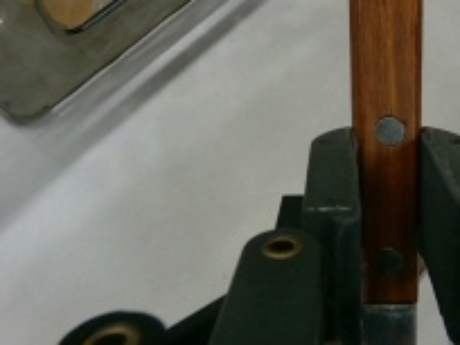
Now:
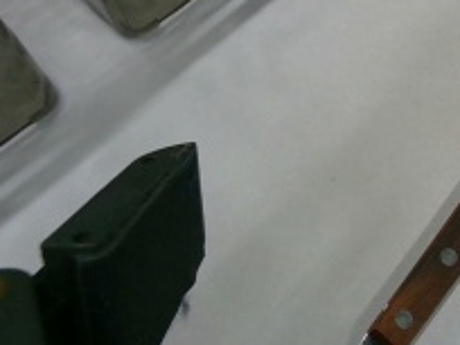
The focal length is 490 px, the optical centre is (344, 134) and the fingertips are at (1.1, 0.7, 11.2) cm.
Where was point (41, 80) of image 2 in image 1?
out of view
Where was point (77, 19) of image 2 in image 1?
out of view
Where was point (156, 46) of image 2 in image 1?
[48, 134]
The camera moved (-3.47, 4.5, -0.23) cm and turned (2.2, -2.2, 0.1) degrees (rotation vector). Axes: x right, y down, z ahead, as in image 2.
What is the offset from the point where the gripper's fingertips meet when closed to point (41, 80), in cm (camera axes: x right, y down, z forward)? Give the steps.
In image 1: out of view, so can't triangulate
Estimated depth: about 17.7 cm
Right of the camera: about -11.1 cm
Down from the camera: about -2.0 cm
Offset = (right, down, depth) - fingertips = (-11.1, -2.0, 17.7) - (1.1, 0.7, 11.2) = (-12.2, -2.7, 6.5) cm
Is that point where the fingertips would close? no
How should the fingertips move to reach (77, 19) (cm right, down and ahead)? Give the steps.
In image 1: out of view, so can't triangulate
Estimated depth: about 20.7 cm
Right of the camera = (x - centre x) * depth / focal length = (77 - 344) * 20.7 / 490 = -11.3 cm
Down from the camera = (y - centre y) * depth / focal length = (19 - 134) * 20.7 / 490 = -4.9 cm
Offset = (right, down, depth) - fingertips = (-11.3, -4.9, 20.7) - (1.1, 0.7, 11.2) = (-12.4, -5.6, 9.5) cm
Is that point where the fingertips would close? no
